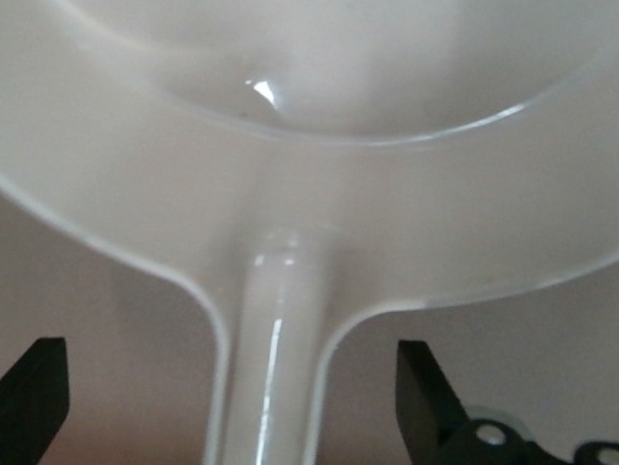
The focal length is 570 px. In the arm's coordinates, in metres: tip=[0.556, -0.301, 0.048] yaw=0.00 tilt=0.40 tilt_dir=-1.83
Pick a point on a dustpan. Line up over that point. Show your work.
Dustpan: at (280, 69)
Where the gripper would land: (232, 374)
Gap right in the picture ≈ 0.010 m
Gap up in the picture ≈ 0.076 m
Picture right, in the arm's axes = (cos(yaw), sin(yaw)) = (cos(0.00), sin(0.00)) = (1.000, 0.000)
Picture up, in the arm's axes = (-sin(yaw), cos(yaw)) = (0.000, 1.000)
Move = gap right * picture right + gap up * picture up = 0.010 * (1.000, 0.000) + 0.076 * (0.000, 1.000) = (0.010, 0.076) m
New position = tip + move = (0.556, -0.301) + (0.010, 0.076) = (0.566, -0.225) m
Distance to move = sqrt(0.010^2 + 0.076^2) = 0.077 m
Already lined up (within 0.02 m)? 0.077 >= 0.02, so no
